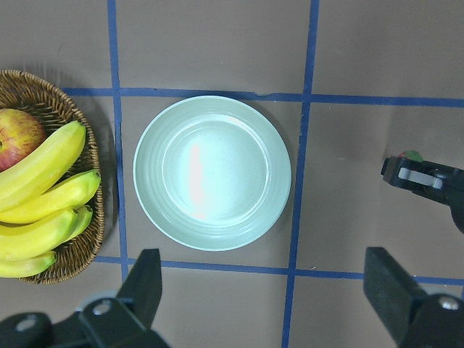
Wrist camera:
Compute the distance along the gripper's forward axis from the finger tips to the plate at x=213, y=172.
About 280 millimeters.
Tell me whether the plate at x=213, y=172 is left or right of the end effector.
Left, I think.
